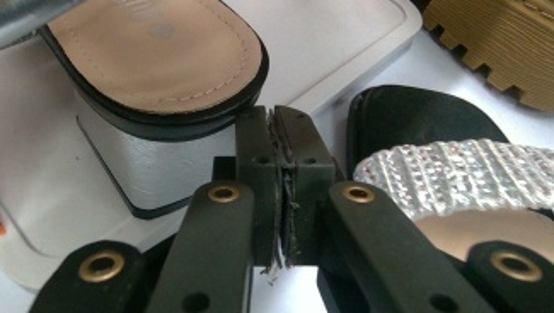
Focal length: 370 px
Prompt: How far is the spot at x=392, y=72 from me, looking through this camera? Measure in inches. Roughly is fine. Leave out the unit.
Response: 8

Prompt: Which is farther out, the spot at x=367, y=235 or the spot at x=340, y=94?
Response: spot at x=340, y=94

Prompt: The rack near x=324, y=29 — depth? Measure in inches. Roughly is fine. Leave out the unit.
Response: 8

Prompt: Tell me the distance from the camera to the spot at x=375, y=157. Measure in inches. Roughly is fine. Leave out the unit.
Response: 6

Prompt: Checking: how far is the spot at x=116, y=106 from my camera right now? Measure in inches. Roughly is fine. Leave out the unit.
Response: 3

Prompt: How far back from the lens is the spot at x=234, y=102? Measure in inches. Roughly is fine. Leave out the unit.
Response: 4

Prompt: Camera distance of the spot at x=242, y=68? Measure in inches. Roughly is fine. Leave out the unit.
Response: 4

